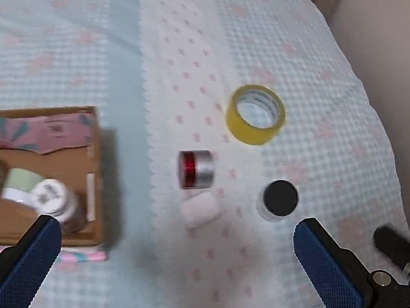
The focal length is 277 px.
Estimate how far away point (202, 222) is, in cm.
32.5
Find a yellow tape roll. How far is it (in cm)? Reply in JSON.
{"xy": [255, 115], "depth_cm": 40.7}
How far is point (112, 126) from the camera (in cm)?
37.3
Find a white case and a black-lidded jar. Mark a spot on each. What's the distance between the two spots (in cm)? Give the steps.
White case: pixel (200, 209), depth ≈ 33.1 cm
Black-lidded jar: pixel (279, 199), depth ≈ 31.1 cm
Gap in the image plane ≈ 9.5 cm
Depth gap = 33.1 − 31.1 = 2.0 cm
Total distance = √(gap in the image plane² + depth gap²) = √(9.5² + 2.0²) = 9.7 cm
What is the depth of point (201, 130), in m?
0.386
